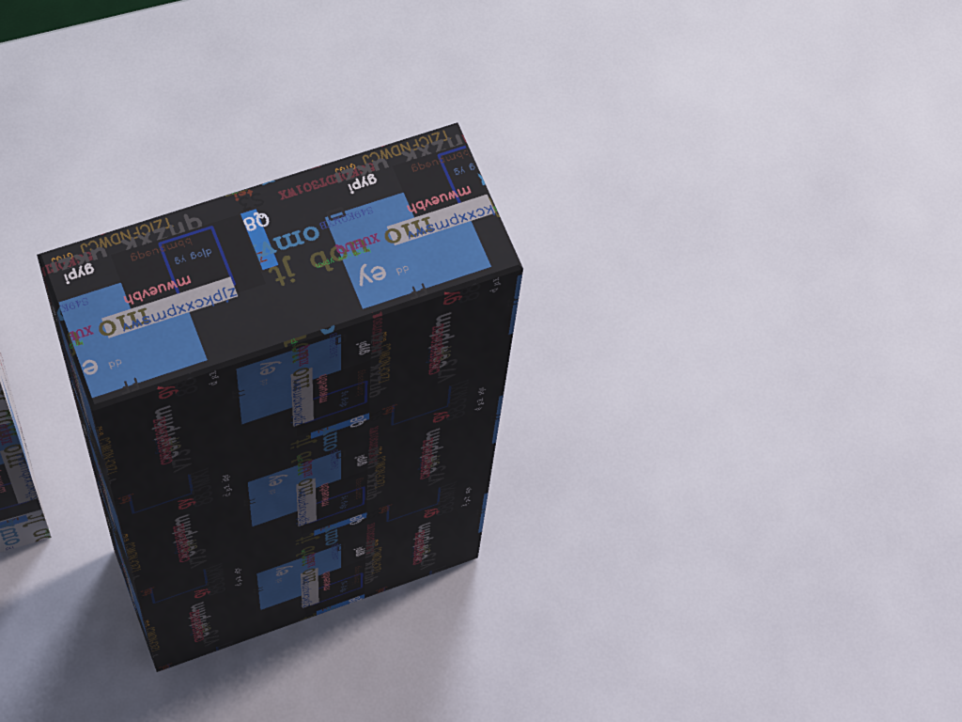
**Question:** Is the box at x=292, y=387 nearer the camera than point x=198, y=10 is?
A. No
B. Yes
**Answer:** B

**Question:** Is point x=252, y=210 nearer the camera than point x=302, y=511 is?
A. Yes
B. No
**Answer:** A

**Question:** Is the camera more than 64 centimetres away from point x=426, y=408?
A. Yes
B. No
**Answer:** B

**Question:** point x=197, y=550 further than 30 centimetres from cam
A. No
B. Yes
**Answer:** B

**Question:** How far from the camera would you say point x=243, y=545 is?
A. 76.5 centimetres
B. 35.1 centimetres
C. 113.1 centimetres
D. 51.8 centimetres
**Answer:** D

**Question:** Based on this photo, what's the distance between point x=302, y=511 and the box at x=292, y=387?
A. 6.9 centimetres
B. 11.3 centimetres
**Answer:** A

